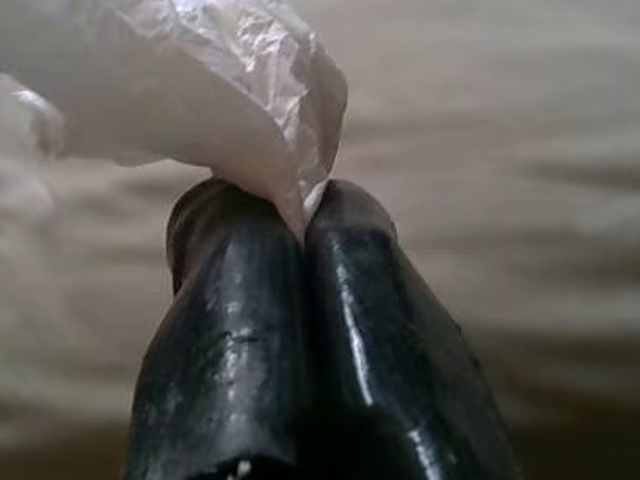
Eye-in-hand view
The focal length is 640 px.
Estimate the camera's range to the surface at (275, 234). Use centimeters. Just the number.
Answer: 7
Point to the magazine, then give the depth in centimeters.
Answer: Magazine not found.
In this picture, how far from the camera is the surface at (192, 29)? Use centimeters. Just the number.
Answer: 8
